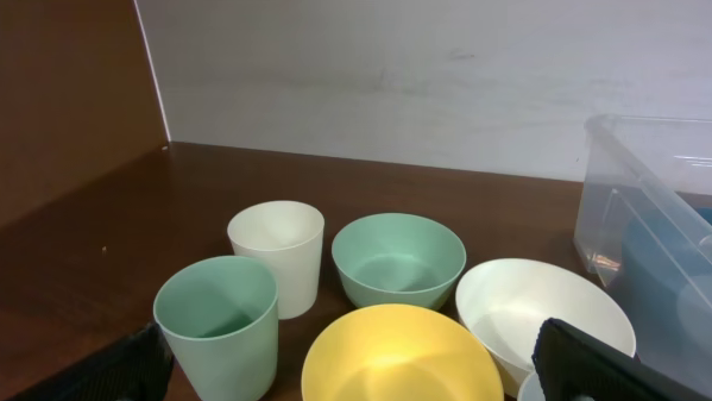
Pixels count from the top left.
Operator: Which is farther from the spot the photo was taken from, the point at (615, 22) or the point at (461, 399)? Reply in plain English.
Robot: From the camera's viewpoint, the farther of the point at (615, 22) and the point at (461, 399) is the point at (615, 22).
Operator: does the point at (625, 264) exceed 20 cm in distance from the camera
Reply YES or NO.
Robot: YES
Operator: Between the point at (572, 340) and the point at (137, 30), what's closest to the camera? Reply in plain English.
Robot: Between the point at (572, 340) and the point at (137, 30), the one closer to the camera is the point at (572, 340).
Operator: Would you say the point at (457, 145) lies more than 30 cm from where the camera is? Reply YES or NO.
Robot: YES
Operator: What's the straight distance from the point at (457, 145) over to the point at (605, 215)? Reply in plain English.
Robot: The distance separating the point at (457, 145) and the point at (605, 215) is roughly 27.6 cm.
Operator: How far into the scene is the point at (605, 215), counting from the camera? Reply in plain English.
Robot: Seen from the camera, the point at (605, 215) lies at a depth of 35.4 cm.
Operator: How far is the point at (572, 340) to the point at (625, 264)? Reply in plain English.
Robot: A string stretched from the point at (572, 340) to the point at (625, 264) would measure 29.6 cm.
